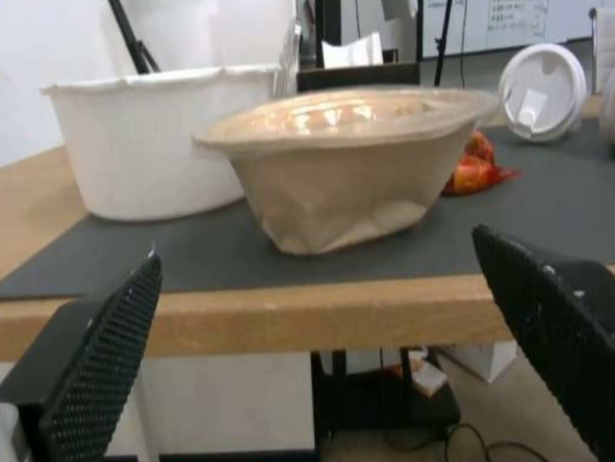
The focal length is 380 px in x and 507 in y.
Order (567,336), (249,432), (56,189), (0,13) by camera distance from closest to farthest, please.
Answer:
1. (567,336)
2. (56,189)
3. (0,13)
4. (249,432)

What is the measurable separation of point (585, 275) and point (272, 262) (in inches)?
6.99

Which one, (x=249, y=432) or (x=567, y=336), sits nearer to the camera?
(x=567, y=336)

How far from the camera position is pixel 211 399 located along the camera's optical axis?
3.426 feet

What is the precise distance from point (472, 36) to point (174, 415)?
7.773ft

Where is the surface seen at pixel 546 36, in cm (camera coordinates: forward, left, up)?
(243.6, -149.0, 91.3)

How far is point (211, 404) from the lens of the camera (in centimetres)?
104.8

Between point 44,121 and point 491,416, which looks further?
point 491,416

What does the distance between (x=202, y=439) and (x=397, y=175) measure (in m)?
1.034

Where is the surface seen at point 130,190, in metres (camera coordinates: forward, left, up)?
(0.300, 0.145, 0.025)

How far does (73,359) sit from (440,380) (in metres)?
1.299

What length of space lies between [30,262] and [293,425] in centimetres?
91.3

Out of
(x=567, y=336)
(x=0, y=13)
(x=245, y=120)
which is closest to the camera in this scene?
(x=567, y=336)

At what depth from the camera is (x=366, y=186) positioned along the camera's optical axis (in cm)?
22.6

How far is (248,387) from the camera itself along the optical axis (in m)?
1.039

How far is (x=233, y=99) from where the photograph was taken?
12.05 inches

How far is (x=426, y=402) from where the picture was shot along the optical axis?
1197 mm

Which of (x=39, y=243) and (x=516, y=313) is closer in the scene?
(x=516, y=313)

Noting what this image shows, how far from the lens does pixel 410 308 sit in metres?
0.201

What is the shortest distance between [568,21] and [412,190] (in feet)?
9.276

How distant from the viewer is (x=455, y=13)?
2.386m

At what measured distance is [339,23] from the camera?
35.32 inches

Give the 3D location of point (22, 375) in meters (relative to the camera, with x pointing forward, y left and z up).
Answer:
(0.070, 0.055, -0.021)
